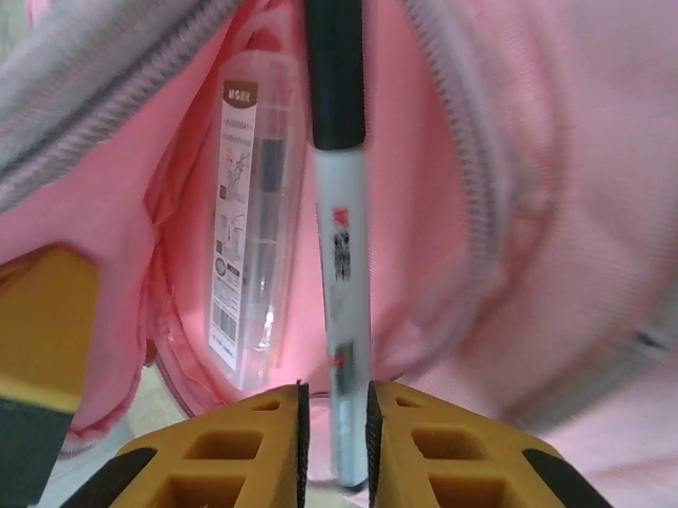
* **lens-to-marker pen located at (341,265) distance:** 3 inches
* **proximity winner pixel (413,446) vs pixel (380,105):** Pixel (413,446)
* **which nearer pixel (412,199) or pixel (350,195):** Pixel (350,195)
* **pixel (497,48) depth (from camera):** 3 inches
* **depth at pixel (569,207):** 3 inches
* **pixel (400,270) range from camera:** 5 inches
